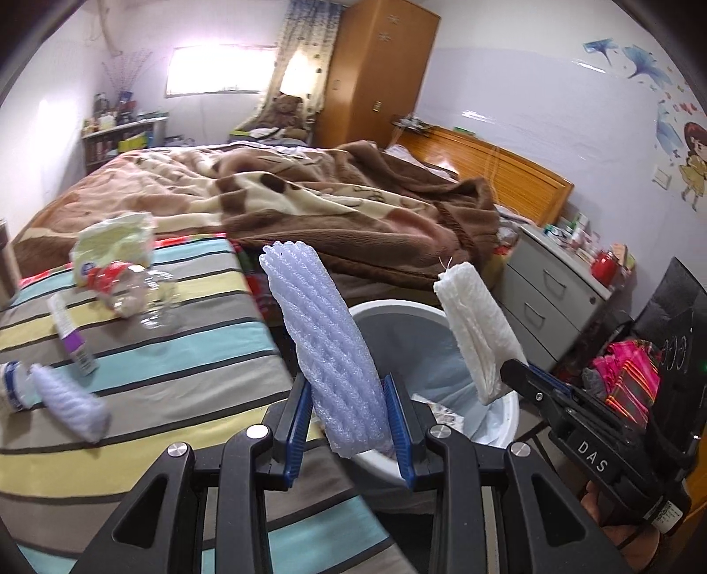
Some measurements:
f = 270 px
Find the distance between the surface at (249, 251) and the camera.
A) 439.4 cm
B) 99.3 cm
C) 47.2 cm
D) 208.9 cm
C
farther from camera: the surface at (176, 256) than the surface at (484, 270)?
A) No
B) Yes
A
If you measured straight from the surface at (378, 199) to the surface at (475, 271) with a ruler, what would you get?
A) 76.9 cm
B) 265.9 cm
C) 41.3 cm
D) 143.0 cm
A
